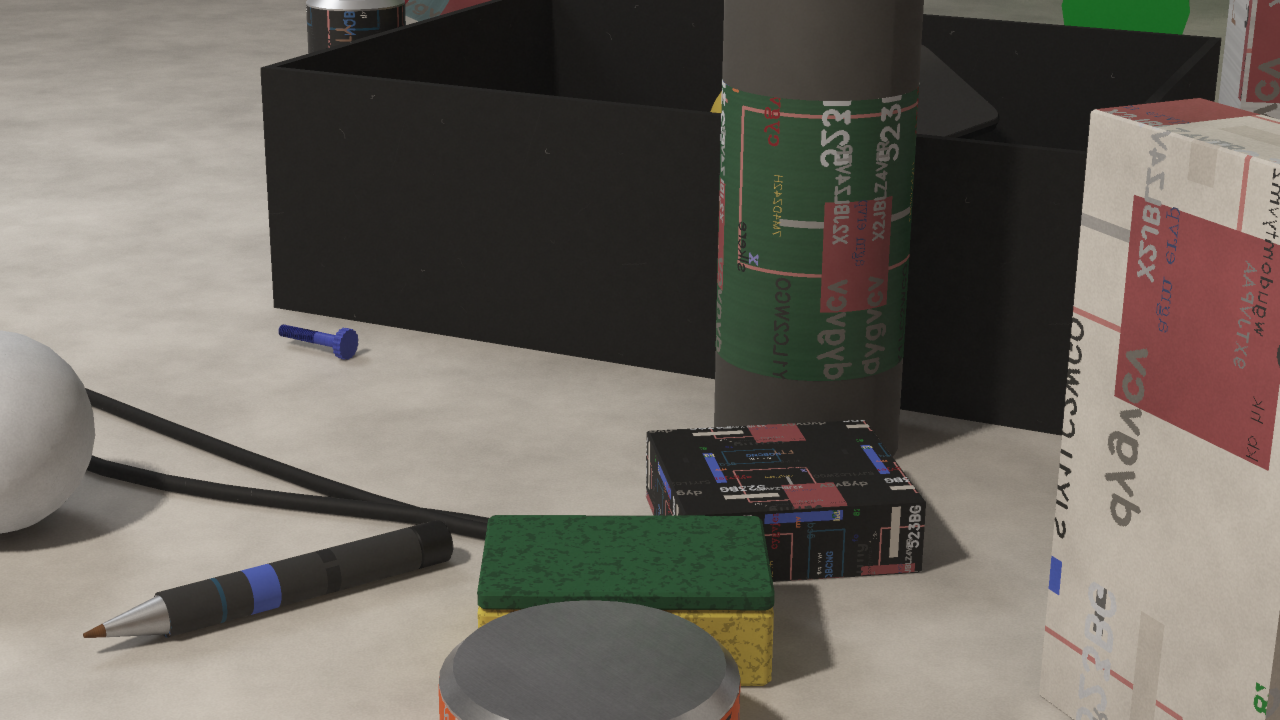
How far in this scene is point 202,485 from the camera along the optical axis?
0.733m

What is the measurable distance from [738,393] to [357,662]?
0.706 ft

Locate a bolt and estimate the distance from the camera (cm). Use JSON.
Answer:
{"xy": [338, 342], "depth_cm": 87.9}

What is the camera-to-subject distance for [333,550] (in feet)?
2.158

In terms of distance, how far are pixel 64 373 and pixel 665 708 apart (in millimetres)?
287

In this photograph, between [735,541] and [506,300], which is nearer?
[735,541]

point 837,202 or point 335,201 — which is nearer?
point 837,202

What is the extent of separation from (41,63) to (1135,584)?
121.5 centimetres

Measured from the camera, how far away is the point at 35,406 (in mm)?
673

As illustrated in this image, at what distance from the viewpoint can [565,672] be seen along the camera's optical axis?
1.765ft

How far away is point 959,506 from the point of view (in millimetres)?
735

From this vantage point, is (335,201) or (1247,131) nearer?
(1247,131)

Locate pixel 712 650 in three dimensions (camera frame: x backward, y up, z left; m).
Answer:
(-0.551, -0.083, -0.021)

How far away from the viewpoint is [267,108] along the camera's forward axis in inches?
36.34

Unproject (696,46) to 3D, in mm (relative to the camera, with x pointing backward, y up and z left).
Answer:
(-1141, 185, -33)

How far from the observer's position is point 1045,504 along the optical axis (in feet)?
2.422

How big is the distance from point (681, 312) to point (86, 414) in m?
0.278

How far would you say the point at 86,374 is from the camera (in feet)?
2.835
